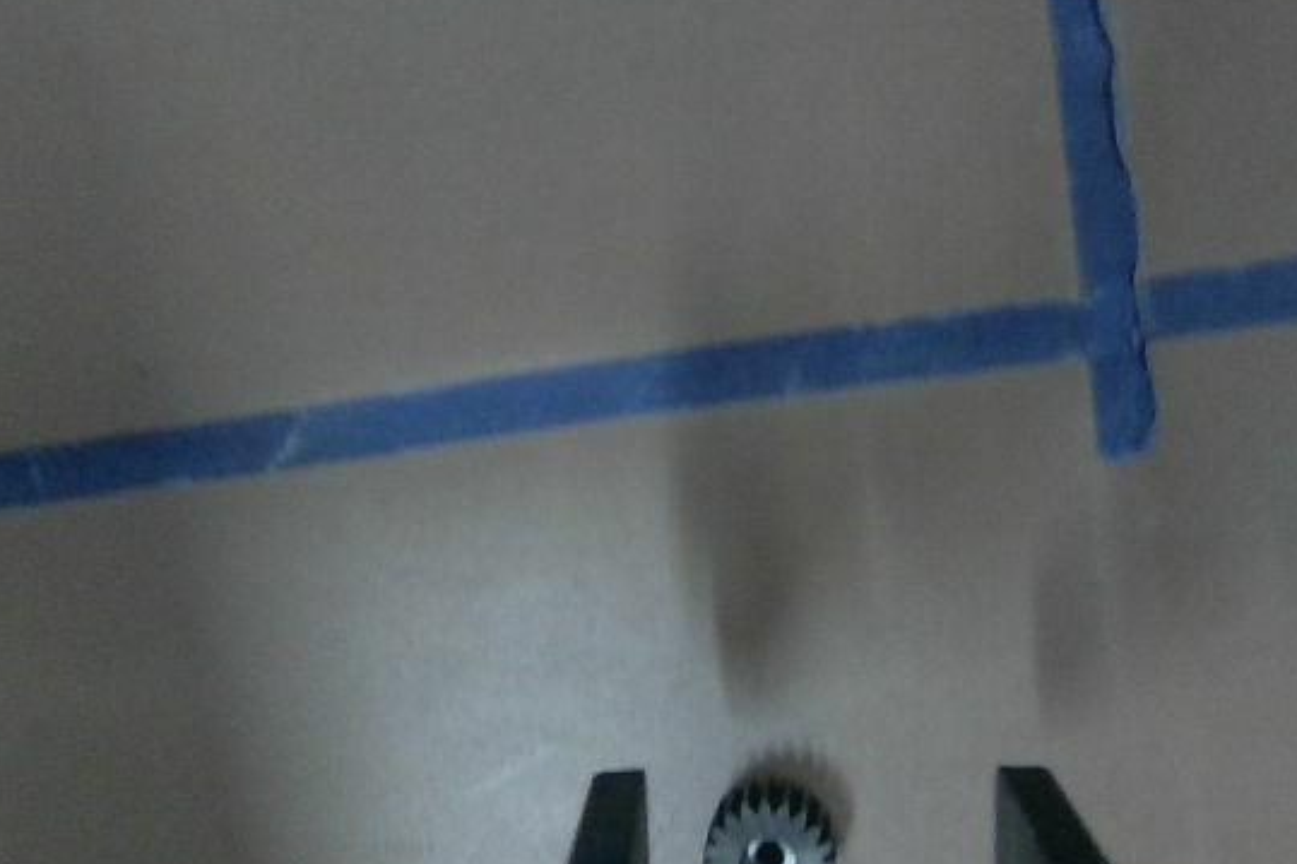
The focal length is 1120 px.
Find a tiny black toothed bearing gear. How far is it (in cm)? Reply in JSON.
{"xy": [771, 850], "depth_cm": 18.7}
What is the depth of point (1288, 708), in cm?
18.2
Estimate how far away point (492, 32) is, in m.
0.185
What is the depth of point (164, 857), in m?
0.201
